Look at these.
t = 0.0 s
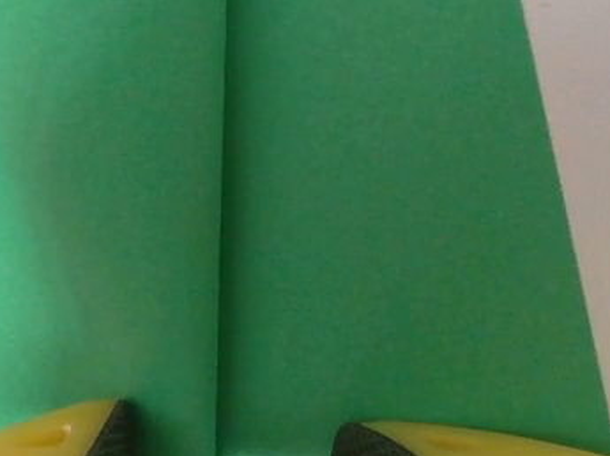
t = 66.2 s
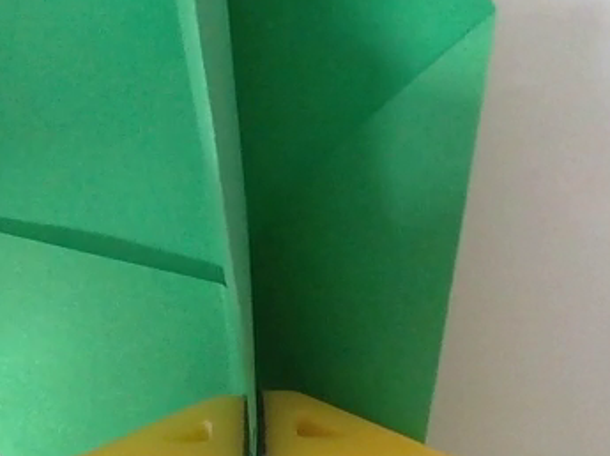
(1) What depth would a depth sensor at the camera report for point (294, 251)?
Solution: 0.092 meters
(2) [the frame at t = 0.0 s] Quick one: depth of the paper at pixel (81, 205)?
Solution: 0.084 meters
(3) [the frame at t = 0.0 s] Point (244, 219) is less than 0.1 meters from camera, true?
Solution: yes
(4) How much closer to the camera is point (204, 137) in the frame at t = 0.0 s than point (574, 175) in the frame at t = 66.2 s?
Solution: 0.023 meters
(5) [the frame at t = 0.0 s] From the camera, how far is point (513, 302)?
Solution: 0.072 meters
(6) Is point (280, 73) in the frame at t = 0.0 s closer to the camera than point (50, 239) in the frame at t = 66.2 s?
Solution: yes
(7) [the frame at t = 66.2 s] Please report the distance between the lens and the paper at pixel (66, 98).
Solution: 0.089 meters
